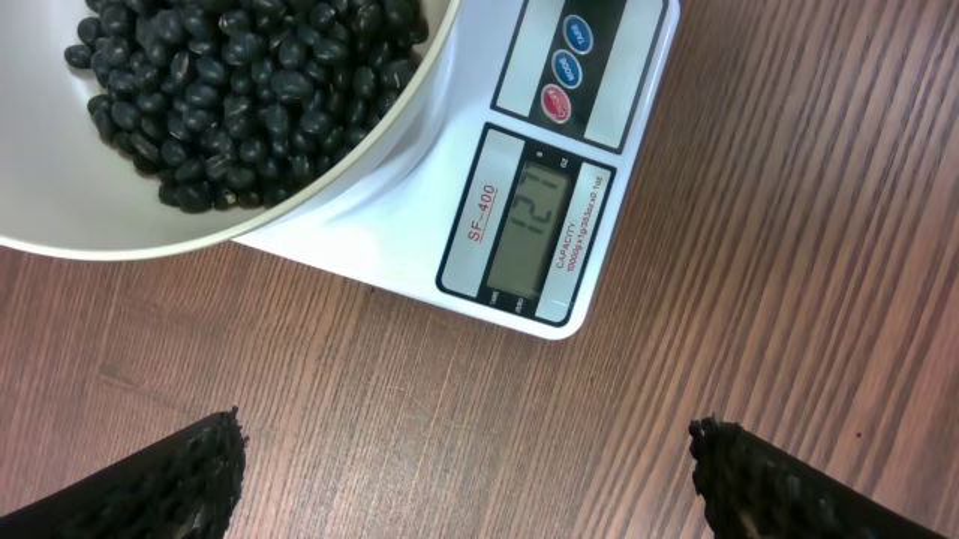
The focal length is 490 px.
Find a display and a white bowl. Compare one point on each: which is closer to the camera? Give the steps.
Display: pixel (528, 238), depth ≈ 19.2 cm
White bowl: pixel (84, 211), depth ≈ 13.7 cm
Compare the depths: 13.7 < 19.2
Answer: white bowl
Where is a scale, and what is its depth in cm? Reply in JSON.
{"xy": [471, 229], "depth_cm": 18.9}
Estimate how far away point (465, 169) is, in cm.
18.8
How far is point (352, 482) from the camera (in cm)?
21.2
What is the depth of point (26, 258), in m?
0.21
